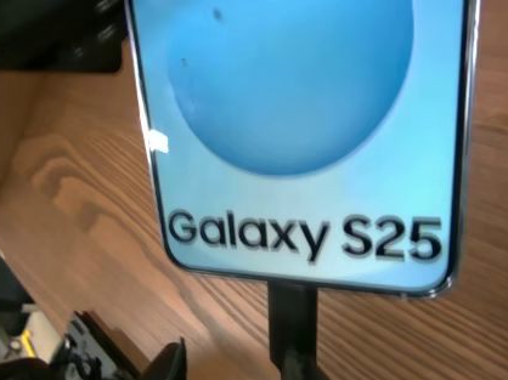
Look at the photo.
Q1. Should the end effector go left or right so it's aligned with the phone at x=304, y=92?
A1. right

Q2. How far is the phone at x=304, y=92 from where the picture was taken?
A2. 7.8 centimetres

Q3. In the wrist camera's image, what's the vertical gap between the phone at x=304, y=92 and the gripper's pointing direction?
A3. 6.1 centimetres up

